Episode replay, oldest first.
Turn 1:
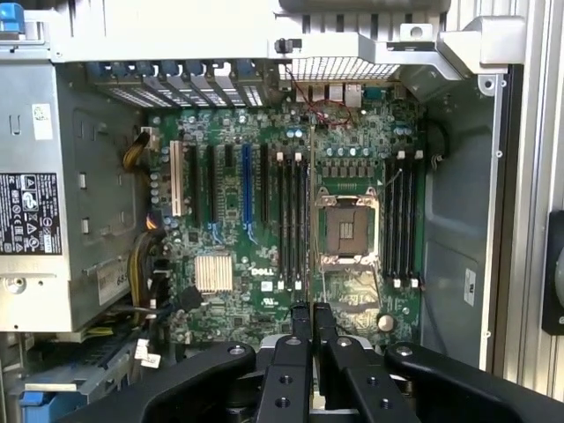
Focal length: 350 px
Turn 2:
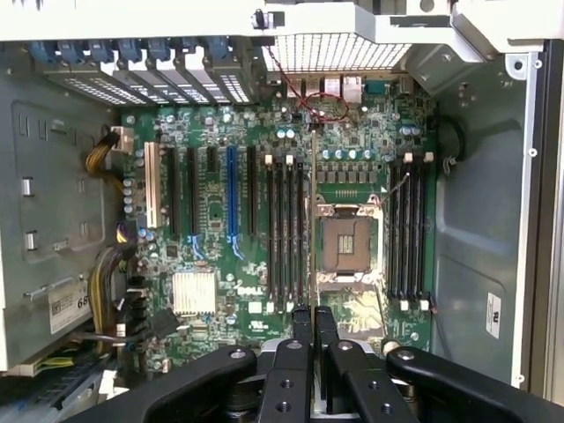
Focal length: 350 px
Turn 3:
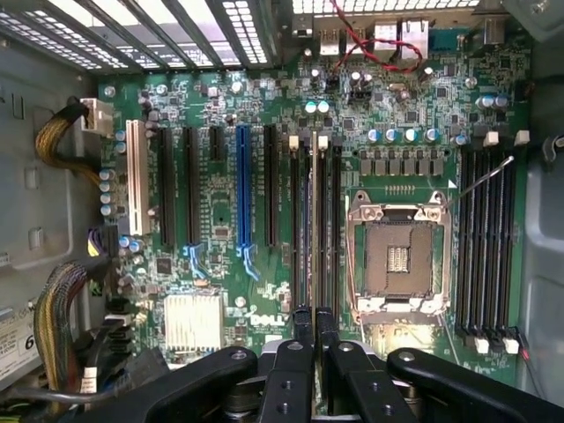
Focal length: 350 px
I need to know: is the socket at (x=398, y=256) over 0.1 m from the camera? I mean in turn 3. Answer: Yes.
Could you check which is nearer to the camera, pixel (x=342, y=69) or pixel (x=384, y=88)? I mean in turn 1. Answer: Pixel (x=342, y=69).
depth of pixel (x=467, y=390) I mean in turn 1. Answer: 0.084 m.
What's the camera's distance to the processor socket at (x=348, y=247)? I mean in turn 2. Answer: 0.357 m.
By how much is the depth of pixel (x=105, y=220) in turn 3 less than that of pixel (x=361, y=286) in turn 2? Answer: 0.077 m.
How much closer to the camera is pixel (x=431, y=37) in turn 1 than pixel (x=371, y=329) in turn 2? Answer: 0.105 m.
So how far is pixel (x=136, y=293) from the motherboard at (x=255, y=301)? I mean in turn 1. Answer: 0.140 m.
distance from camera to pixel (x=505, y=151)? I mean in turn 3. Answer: 0.246 m.
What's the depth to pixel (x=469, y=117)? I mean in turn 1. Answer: 0.296 m.
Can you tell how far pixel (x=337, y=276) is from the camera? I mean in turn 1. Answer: 0.416 m.
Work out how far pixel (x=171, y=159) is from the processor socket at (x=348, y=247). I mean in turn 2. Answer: 0.201 m.
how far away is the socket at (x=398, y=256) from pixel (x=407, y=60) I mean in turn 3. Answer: 0.136 m.
